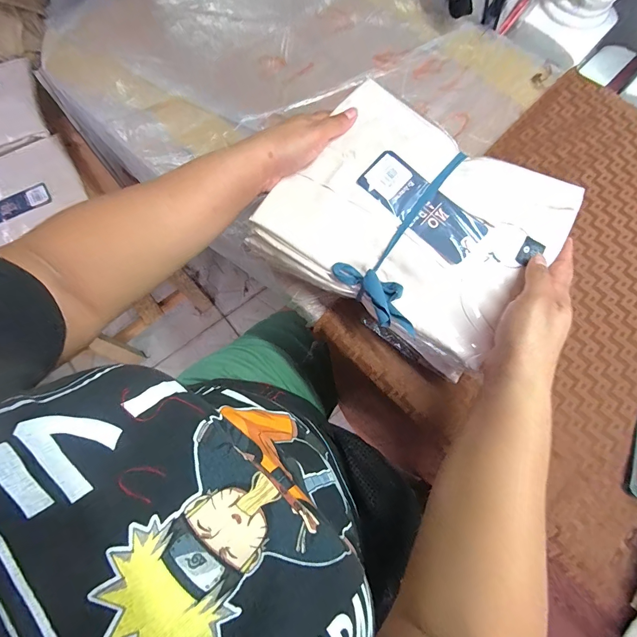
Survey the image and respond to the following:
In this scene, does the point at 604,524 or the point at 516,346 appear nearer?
the point at 516,346

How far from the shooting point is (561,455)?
1.131 feet

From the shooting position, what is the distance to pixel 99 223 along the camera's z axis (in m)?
0.279

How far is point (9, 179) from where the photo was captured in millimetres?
654

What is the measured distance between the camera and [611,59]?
592mm

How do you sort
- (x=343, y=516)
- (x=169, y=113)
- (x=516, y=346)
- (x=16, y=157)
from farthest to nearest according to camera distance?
1. (x=16, y=157)
2. (x=169, y=113)
3. (x=343, y=516)
4. (x=516, y=346)

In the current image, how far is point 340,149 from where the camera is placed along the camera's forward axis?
13.18 inches

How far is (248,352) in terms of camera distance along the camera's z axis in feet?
1.664

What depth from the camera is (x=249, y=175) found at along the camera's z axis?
0.992 feet

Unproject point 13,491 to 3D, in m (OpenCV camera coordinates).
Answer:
(-0.126, 0.071, 0.145)

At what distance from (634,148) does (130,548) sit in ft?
2.126

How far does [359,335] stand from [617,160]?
0.402 metres

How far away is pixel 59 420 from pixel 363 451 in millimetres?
292

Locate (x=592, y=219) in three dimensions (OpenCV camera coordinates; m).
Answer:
(0.330, -0.119, 0.422)

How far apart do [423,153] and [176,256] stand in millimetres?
254

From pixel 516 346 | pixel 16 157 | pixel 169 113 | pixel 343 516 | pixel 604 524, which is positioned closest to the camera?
pixel 516 346

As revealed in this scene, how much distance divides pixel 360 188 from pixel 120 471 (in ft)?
0.924

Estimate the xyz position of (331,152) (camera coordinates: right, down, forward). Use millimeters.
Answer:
(13, -158, 336)

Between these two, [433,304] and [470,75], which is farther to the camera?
[470,75]

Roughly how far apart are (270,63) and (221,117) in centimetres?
11.2

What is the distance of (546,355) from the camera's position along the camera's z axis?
0.259 m

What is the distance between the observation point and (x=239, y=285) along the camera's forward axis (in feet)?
3.577

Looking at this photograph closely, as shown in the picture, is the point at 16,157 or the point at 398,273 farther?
the point at 16,157
